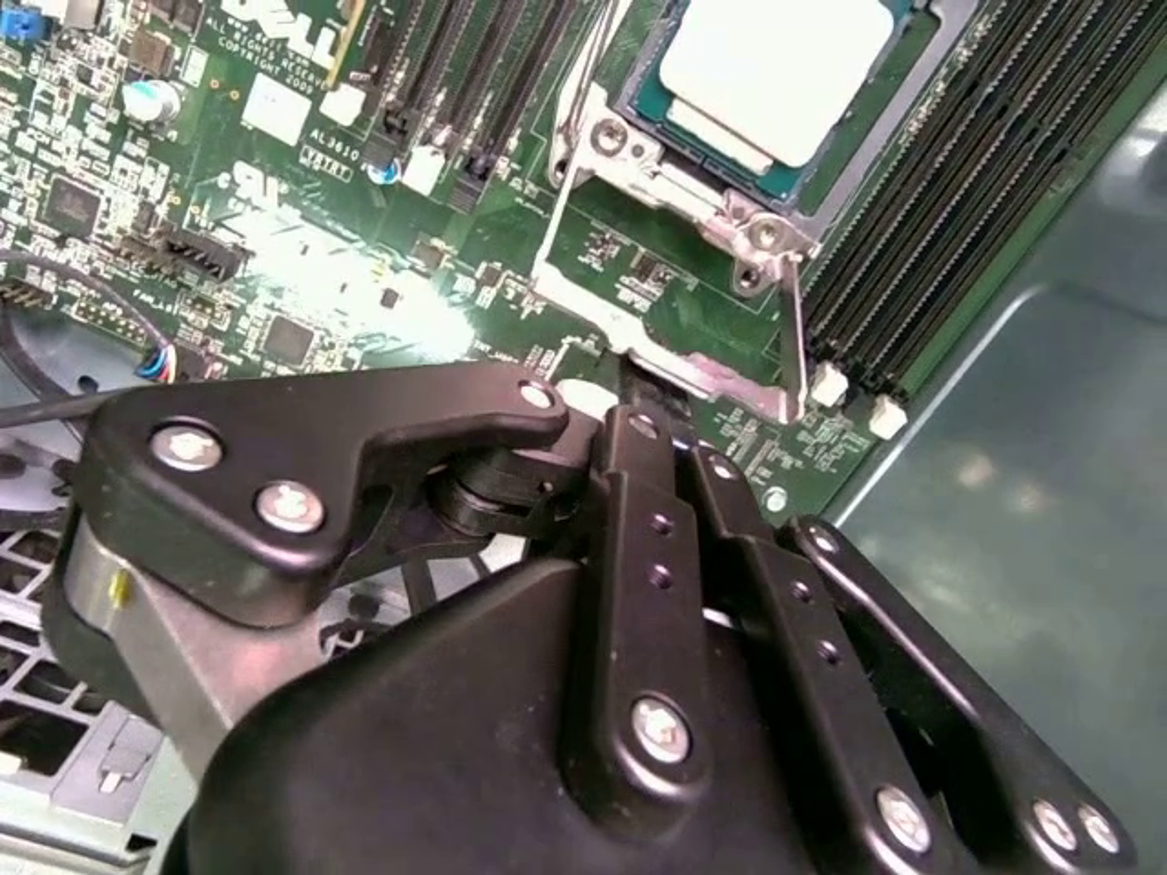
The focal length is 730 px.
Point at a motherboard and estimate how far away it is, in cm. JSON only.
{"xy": [772, 201], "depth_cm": 17.9}
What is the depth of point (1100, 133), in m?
0.180
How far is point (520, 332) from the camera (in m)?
0.196
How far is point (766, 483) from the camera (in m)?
0.220
